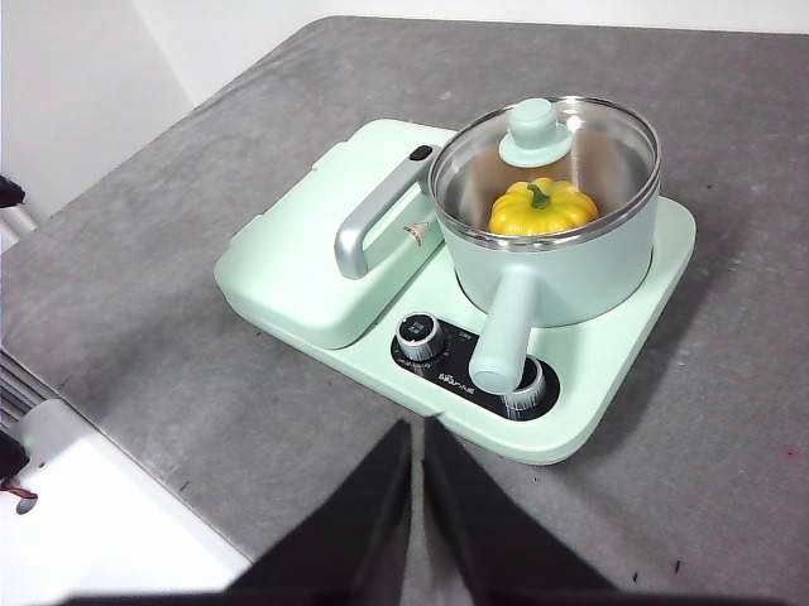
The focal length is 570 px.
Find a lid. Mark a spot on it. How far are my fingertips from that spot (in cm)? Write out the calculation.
Where the fingertips would meet: pixel (419, 437), depth: about 12.3 cm
Lid: pixel (594, 144), depth: about 42.0 cm
Forward = object depth - fingertip depth = 42.0 - 12.3 = 29.7 cm
Right of the fingertips: about 13.1 cm
Down from the fingertips: about -14.5 cm
Distance = sqrt(forward^2 + right^2 + down^2) = sqrt(29.7^2 + 13.1^2 + (-14.5)^2) = 35.6 cm
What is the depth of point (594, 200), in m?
0.43
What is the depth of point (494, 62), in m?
0.80
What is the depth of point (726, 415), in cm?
39.6
